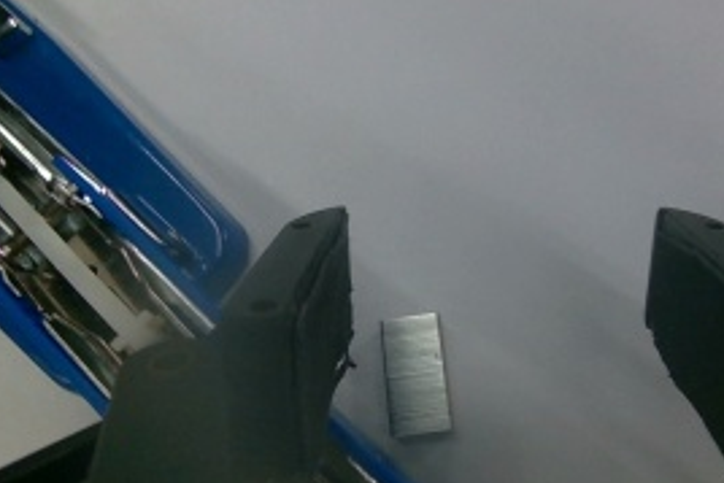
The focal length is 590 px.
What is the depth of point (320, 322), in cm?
7.5
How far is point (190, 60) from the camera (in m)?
0.158
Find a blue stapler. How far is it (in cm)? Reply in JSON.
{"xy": [33, 192], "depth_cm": 11.2}
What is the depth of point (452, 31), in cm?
15.6
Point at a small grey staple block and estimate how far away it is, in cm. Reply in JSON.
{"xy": [411, 333], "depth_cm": 12.8}
